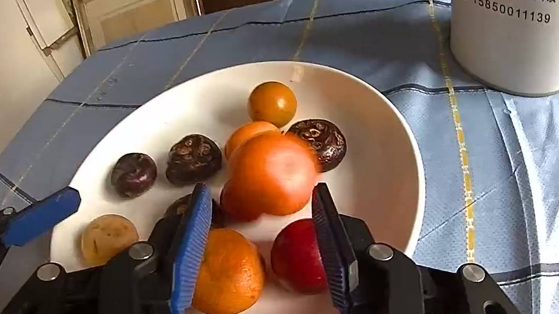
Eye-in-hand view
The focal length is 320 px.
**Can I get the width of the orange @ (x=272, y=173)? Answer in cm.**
Something like 5.2 cm.

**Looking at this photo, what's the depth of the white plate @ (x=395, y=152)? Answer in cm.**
That's 17.9 cm.

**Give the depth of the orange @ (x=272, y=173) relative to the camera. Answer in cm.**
The camera is 17.6 cm from the orange @ (x=272, y=173).

